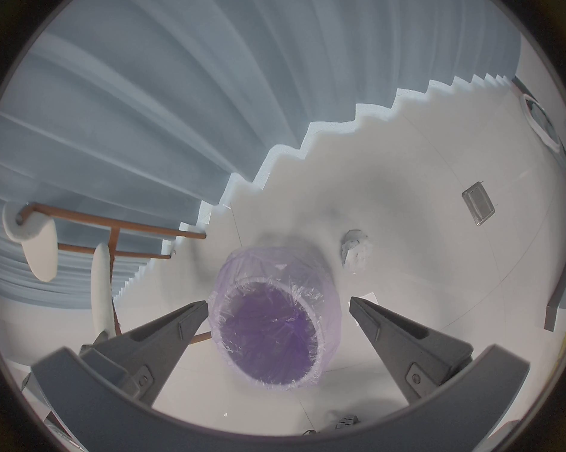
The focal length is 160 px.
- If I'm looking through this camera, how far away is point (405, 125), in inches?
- 15.6 in
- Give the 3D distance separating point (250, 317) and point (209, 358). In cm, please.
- 55.1 cm
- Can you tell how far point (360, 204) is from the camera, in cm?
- 43.6 cm
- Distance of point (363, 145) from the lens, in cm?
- 45.5 cm
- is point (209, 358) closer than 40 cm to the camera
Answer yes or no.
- no
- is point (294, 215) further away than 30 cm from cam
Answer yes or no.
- yes
